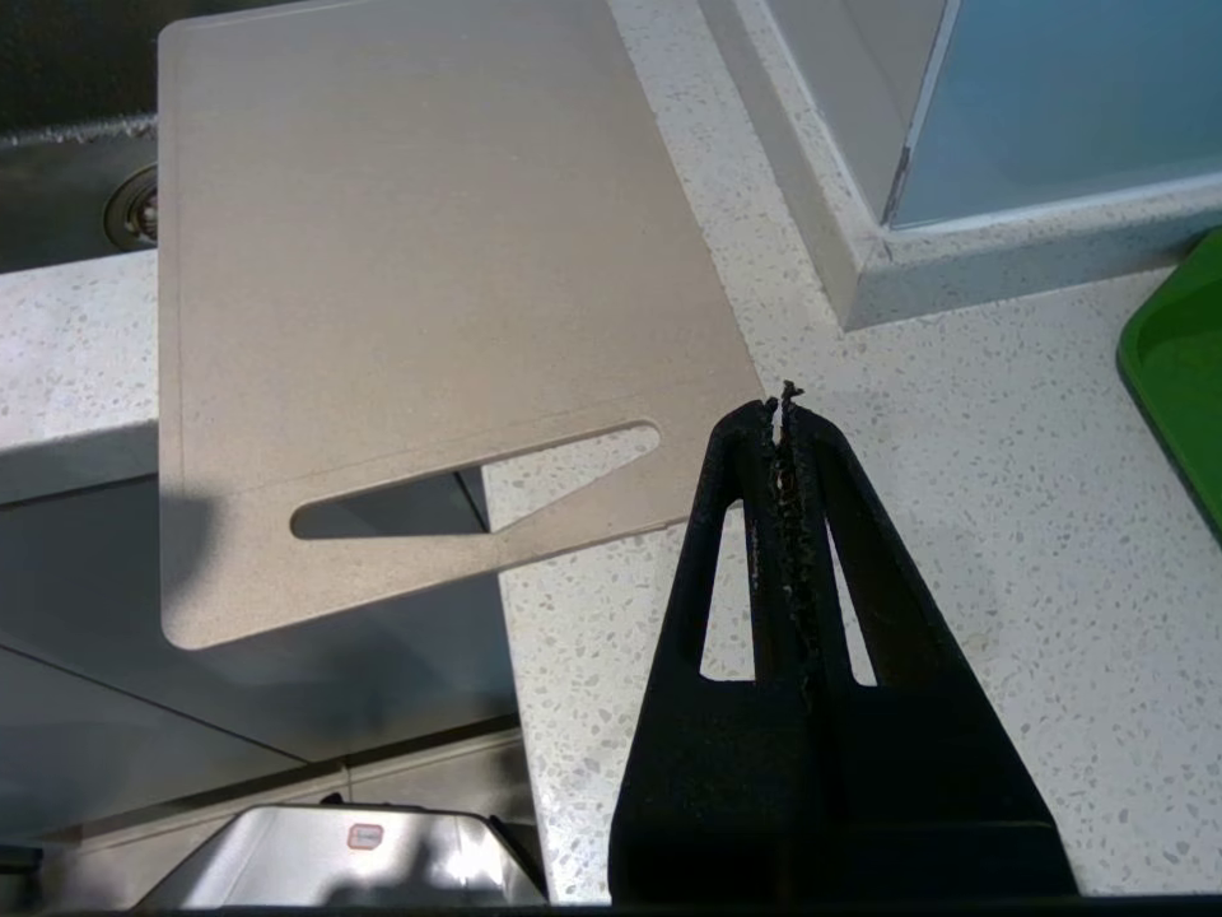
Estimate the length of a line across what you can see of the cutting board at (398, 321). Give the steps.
Physical size ≈ 26.4 cm
Edges: (157, 326), (734, 315)
Size in pixels = √((734 - 157)² + (326 - 315)²) = 577 px
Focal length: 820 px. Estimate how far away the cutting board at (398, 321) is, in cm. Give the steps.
Distance from the camera = focal length × physical size / size in pixels = 820 × 26.4 / 577 = 37.5 cm
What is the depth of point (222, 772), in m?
0.956
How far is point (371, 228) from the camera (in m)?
0.395
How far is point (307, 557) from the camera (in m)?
0.314
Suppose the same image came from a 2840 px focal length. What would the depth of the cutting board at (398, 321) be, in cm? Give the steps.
Distance from the camera = focal length × physical size / size in pixels = 2840 × 26.4 / 577 = 129.9 cm
